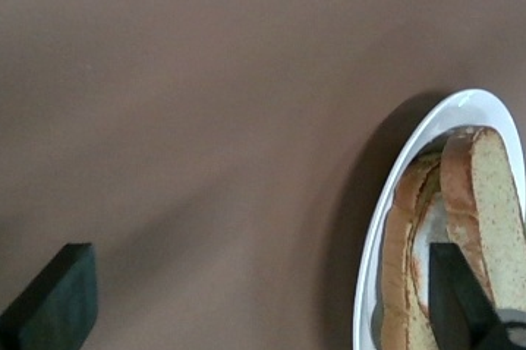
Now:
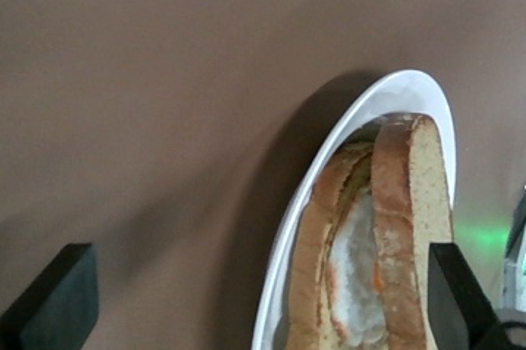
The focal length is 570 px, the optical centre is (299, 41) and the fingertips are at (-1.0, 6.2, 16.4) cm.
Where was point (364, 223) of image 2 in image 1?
[439, 222]
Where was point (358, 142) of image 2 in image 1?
[430, 154]
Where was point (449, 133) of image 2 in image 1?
[514, 140]
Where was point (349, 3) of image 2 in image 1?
[413, 38]
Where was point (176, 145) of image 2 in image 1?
[281, 166]
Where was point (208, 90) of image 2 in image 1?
[302, 122]
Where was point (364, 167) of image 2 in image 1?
[436, 175]
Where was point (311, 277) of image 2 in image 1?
[398, 268]
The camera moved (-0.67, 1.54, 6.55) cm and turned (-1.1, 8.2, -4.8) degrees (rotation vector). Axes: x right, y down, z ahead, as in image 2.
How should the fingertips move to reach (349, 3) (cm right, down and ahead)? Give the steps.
In image 1: (413, 38)
Lens distortion: small
Corrected for the turn = (413, 38) rotated by (1.1, -8.2, 4.8) degrees = (330, 33)
Parallax in y = 33 - 3 = 30 px
Pixels from centre = 33 - 41 = -8 px
Depth = (focal length * move down - pixels from centre * move ahead) / parallax = (570 * 1.54 - (-8) * 6.55) / 30 = (877.8 - (-52.4)) / 30 = 930.2 / 30 = 31.0 cm
Right of the camera = (x - centre x) * depth / focal length = (349 - 299) * 31.0 / 570 = 2.7 cm
Down from the camera = (y - centre y) * depth / focal length = (3 - 41) * 31.0 / 570 = -2.1 cm
From the fingertips = (right, down, depth) - fingertips = (2.7, -2.1, 31.0) - (-1.0, 6.2, 16.4) = (3.7, -8.3, 14.6) cm
Between the fingers? no
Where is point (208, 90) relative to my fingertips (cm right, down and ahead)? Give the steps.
In image 1: (302, 122)
Lens distortion: small, but there's too little parallax to triangulate reliably
Depth: about 22.6 cm
Right of the camera = (x - centre x) * depth / focal length = (208 - 299) * 22.6 / 570 = -3.6 cm
Down from the camera = (y - centre y) * depth / focal length = (90 - 41) * 22.6 / 570 = 1.9 cm
From the fingertips = (right, down, depth) - fingertips = (-3.6, 1.9, 22.6) - (-1.0, 6.2, 16.4) = (-2.6, -4.3, 6.2) cm
Between the fingers? no
